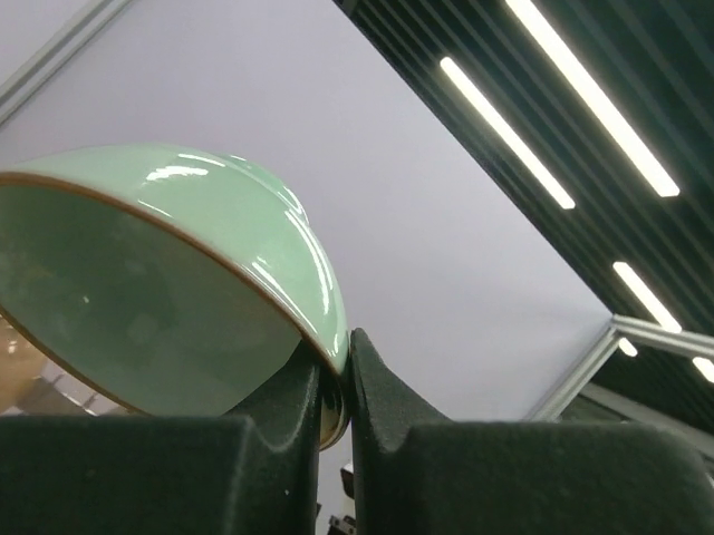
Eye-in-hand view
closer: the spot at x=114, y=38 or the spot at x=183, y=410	the spot at x=183, y=410
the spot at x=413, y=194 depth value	844 millimeters
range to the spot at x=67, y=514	29 millimeters
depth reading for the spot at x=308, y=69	782 millimeters
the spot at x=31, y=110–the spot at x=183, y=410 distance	722 millimeters
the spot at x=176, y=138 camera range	744 millimeters
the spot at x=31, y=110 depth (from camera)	691 millimeters
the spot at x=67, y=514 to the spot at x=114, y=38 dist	843 millimeters
